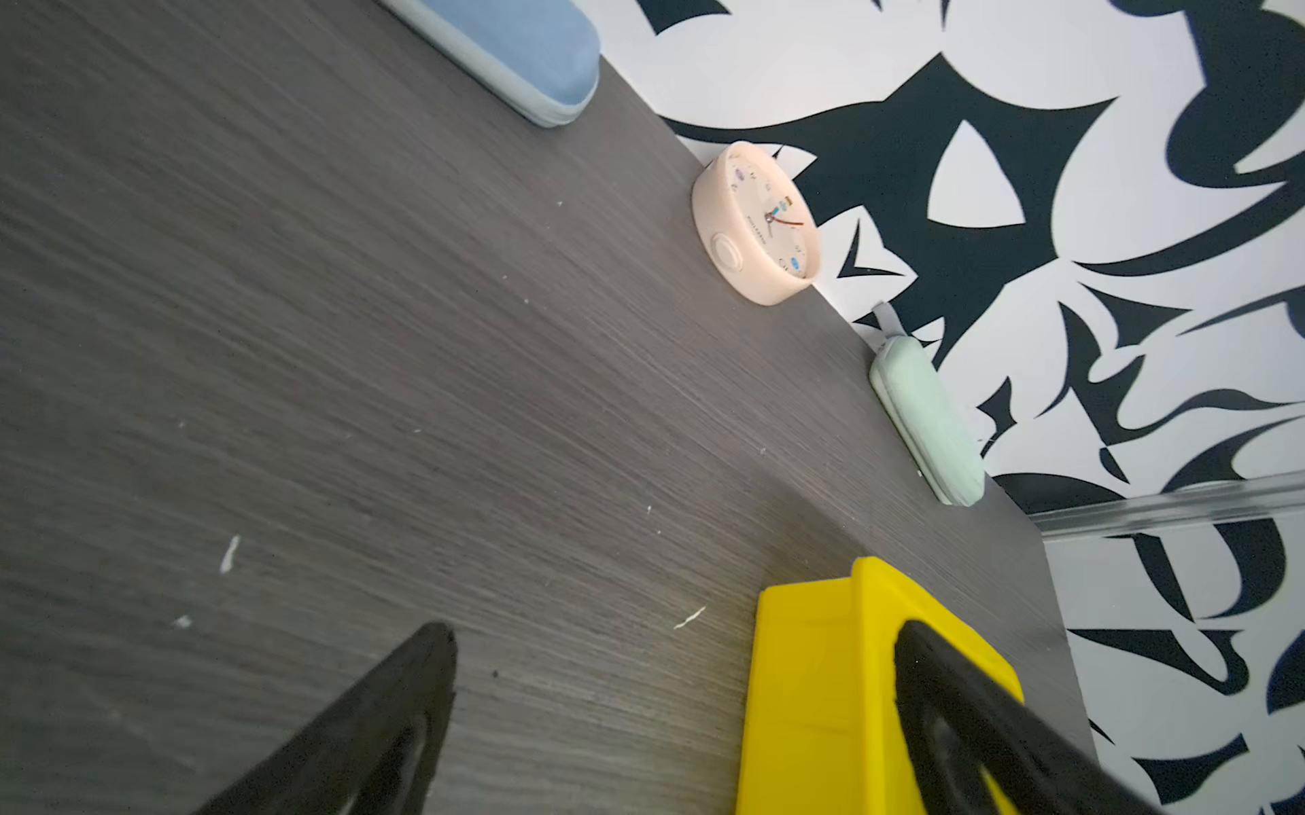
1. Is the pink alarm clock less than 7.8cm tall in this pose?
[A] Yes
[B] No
A
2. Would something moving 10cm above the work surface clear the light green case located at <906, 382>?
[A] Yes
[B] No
A
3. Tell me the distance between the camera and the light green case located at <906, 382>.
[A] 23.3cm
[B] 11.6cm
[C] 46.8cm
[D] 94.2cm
C
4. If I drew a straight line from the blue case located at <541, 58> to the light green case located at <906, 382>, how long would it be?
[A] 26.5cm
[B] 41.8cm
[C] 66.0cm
B
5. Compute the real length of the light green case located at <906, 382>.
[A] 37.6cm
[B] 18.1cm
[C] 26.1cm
B
